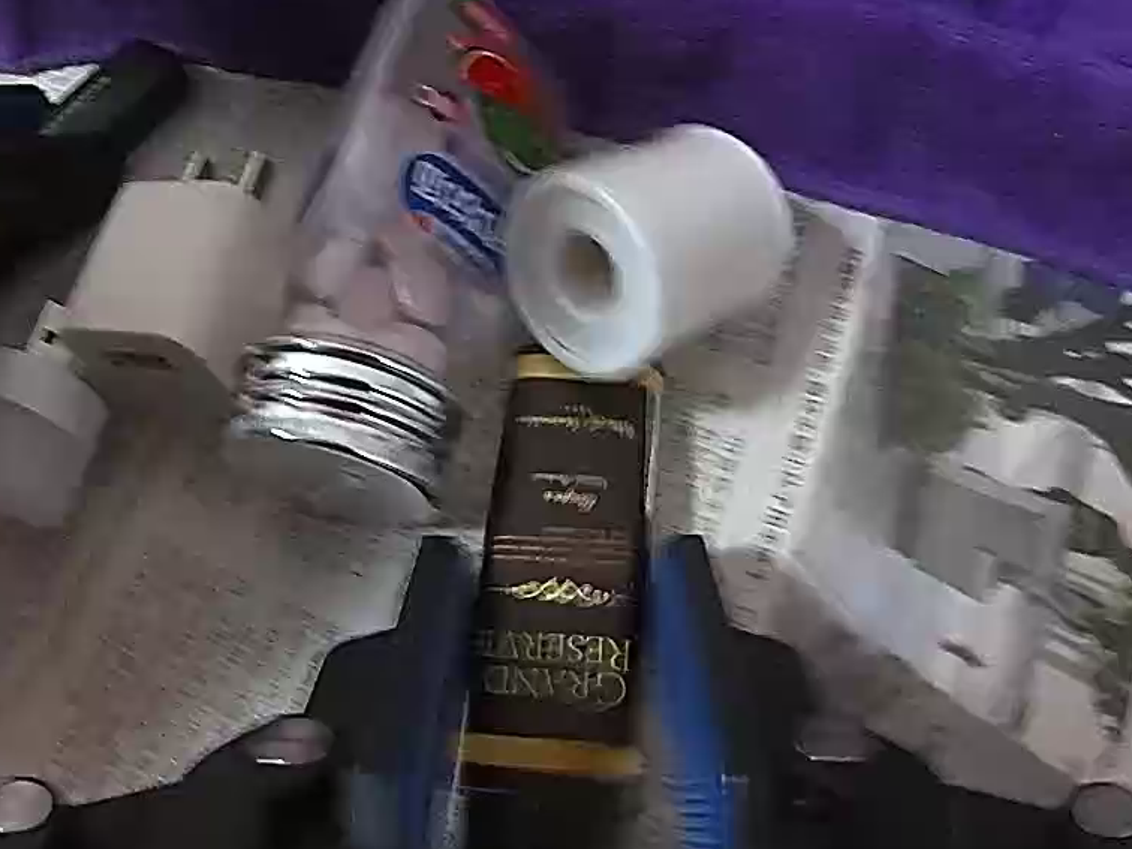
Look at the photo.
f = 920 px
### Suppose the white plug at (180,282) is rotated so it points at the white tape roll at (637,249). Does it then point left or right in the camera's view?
right

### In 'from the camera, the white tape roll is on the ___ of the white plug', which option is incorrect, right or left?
left

